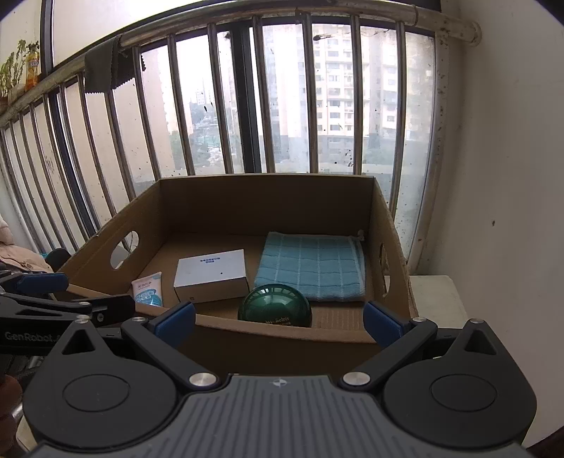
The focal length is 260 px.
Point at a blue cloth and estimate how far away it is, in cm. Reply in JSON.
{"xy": [324, 267], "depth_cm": 35.6}
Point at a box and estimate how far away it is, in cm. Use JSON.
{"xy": [216, 276], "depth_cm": 32.1}
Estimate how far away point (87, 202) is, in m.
0.779
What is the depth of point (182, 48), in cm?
51.9
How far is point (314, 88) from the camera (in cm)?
55.2
